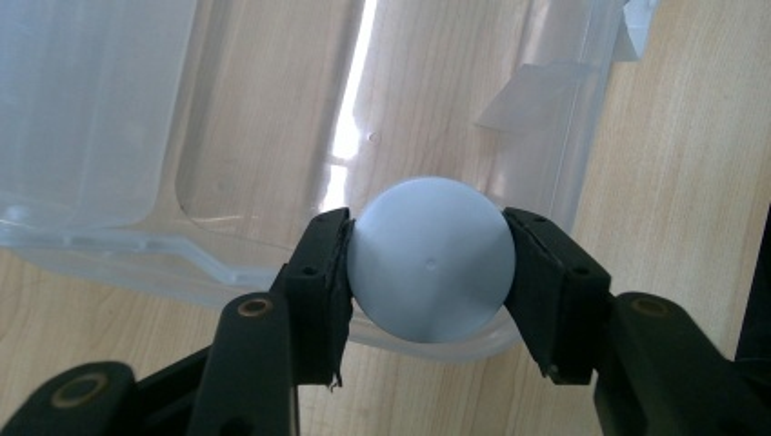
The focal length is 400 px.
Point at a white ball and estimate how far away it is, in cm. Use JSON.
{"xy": [431, 258], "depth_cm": 8.1}
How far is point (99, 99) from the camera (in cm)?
22.3
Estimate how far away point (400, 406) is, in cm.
22.4
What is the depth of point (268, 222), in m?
0.224
